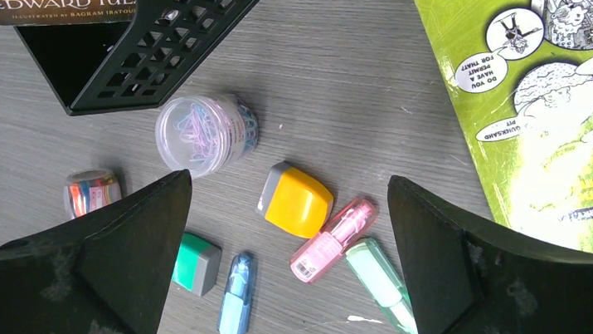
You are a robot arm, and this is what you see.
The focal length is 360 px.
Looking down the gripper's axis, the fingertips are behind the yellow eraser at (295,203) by 50 millimetres.
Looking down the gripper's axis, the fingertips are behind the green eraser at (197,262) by 35 millimetres.
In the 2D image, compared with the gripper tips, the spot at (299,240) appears lower.
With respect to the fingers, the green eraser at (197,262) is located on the left.
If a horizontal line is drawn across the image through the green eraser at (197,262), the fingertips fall above it.
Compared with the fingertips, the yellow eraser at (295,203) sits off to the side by 4 millimetres right.
